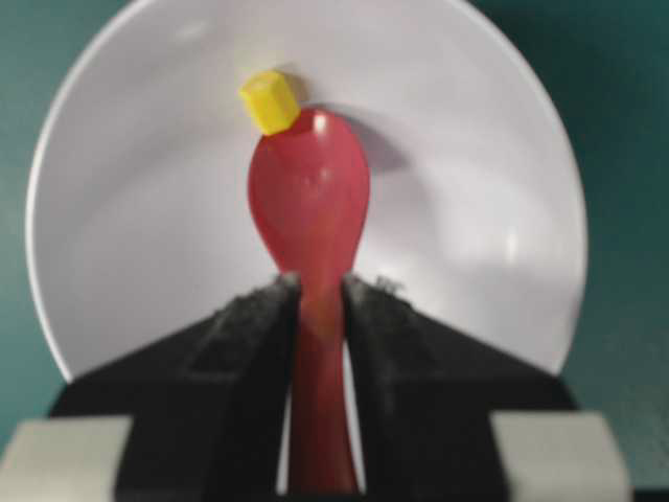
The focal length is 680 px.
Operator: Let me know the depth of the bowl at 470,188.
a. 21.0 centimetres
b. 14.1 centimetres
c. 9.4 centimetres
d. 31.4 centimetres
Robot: a. 21.0 centimetres
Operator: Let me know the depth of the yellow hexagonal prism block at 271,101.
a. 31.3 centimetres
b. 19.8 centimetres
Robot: b. 19.8 centimetres
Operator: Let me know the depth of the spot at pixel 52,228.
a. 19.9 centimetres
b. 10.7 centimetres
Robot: a. 19.9 centimetres
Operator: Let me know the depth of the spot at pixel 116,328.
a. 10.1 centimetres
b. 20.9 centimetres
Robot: b. 20.9 centimetres
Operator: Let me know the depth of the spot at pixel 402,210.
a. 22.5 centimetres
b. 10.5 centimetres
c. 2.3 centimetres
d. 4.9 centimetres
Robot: a. 22.5 centimetres
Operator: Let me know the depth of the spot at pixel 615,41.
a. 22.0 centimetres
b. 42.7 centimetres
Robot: a. 22.0 centimetres
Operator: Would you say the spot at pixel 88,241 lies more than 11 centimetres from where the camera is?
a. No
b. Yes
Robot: b. Yes
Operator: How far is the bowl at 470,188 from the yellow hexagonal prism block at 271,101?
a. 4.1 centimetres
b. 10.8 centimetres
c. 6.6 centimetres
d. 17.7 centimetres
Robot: c. 6.6 centimetres
